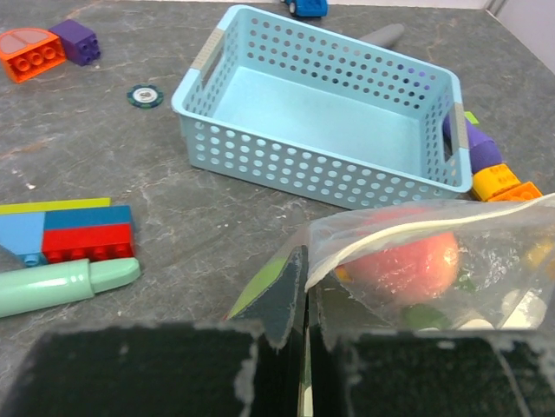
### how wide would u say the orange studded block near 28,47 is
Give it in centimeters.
6.4cm

